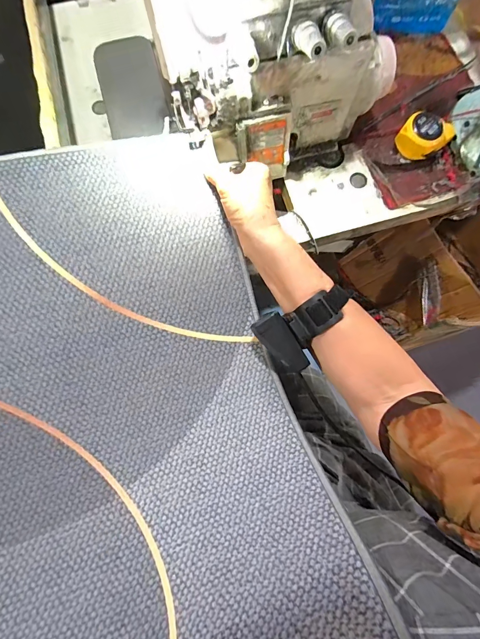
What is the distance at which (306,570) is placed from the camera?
0.252 metres

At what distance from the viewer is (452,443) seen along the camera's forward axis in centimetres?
25.9

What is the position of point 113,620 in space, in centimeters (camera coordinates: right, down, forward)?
(-10.7, 25.6, 28.5)

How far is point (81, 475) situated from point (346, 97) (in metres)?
0.542

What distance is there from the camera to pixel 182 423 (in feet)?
1.196

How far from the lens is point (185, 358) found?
0.375 m

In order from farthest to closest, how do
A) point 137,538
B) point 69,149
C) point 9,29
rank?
point 9,29 > point 69,149 > point 137,538

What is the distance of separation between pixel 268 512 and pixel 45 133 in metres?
0.465

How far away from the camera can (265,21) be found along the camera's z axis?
325 mm

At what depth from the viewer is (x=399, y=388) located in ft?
1.077

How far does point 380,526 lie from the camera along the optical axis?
0.271m

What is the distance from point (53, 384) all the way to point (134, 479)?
0.127 metres

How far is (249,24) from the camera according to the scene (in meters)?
0.323

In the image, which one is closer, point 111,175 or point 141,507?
point 141,507

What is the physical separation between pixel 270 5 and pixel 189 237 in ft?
0.758

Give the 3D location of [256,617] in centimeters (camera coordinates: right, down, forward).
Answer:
(1.2, 21.4, 24.1)

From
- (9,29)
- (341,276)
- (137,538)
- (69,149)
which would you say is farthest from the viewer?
(341,276)

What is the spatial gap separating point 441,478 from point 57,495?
0.343m

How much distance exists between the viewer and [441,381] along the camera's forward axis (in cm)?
117.0

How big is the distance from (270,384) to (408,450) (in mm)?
153

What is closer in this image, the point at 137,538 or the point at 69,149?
the point at 137,538

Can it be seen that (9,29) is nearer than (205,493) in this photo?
No

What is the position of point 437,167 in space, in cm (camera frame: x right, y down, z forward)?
(29.8, -23.0, 50.8)
